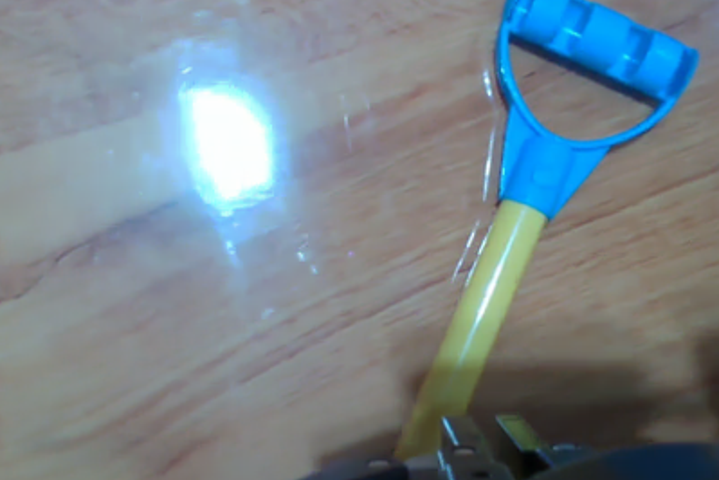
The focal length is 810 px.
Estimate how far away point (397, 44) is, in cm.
33.3
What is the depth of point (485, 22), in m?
0.335
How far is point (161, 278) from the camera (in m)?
0.329
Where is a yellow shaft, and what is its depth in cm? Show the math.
Location: (518, 224)
Edge pixels: (450, 326), (493, 345)
Apparent size = √((493 - 450)² + (345 - 326)²) = 47 px
Actual size ≈ 1.8 cm
Depth = focal length × actual size / apparent size = 810 × 1.8 / 47 = 31.0 cm
